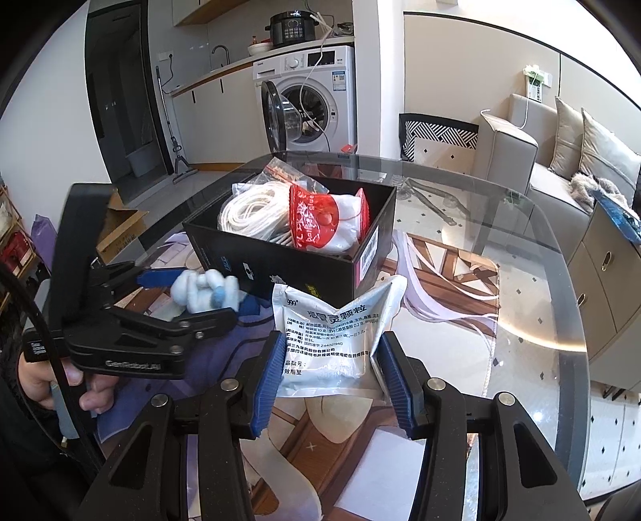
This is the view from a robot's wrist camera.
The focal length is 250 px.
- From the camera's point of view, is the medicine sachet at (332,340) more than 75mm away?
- Yes
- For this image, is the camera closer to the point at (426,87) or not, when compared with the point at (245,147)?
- Yes
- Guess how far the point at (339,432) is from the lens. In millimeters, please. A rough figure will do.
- 140mm
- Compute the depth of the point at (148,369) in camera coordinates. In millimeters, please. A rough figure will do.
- 103mm
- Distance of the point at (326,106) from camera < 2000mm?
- Yes
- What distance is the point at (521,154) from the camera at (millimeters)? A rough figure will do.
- 606mm
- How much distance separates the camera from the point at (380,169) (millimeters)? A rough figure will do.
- 491mm
